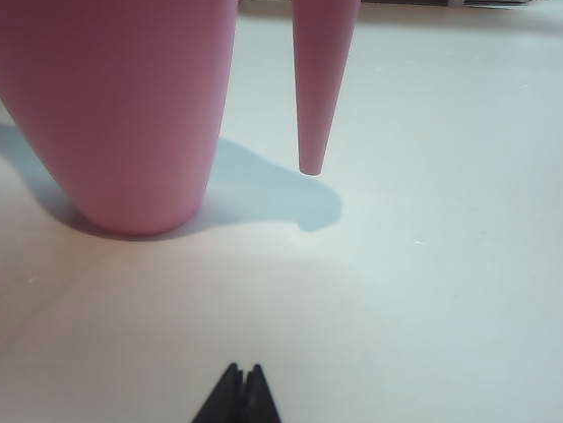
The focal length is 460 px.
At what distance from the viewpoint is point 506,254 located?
0.291m

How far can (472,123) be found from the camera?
0.421 m

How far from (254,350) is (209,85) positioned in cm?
13.5

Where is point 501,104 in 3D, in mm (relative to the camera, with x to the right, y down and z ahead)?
(216, -105, 451)

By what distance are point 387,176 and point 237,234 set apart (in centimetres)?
12.9

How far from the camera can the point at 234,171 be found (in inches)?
14.03

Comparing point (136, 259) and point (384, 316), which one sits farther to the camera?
point (136, 259)

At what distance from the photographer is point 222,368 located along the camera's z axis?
22.8 centimetres

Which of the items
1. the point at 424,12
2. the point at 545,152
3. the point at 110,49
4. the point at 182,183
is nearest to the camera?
the point at 110,49

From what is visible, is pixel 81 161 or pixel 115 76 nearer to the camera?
pixel 115 76

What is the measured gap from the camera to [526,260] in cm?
28.6

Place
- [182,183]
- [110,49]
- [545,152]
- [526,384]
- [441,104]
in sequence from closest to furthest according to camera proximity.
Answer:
1. [110,49]
2. [526,384]
3. [182,183]
4. [545,152]
5. [441,104]

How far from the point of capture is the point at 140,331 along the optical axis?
9.59 inches

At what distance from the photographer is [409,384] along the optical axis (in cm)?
22.3

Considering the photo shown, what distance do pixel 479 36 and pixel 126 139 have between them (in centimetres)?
53.7

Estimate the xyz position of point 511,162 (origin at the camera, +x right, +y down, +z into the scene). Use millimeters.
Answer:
(186, -40, 372)

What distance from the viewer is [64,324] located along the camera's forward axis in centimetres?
24.7

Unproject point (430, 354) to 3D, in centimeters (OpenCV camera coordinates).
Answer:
(7.5, 7.2, 23.5)

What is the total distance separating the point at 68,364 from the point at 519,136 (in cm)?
38.3

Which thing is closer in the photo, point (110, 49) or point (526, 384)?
point (110, 49)

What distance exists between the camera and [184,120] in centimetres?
23.3

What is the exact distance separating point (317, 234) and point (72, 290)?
14.9 centimetres

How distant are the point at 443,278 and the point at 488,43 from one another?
429 millimetres
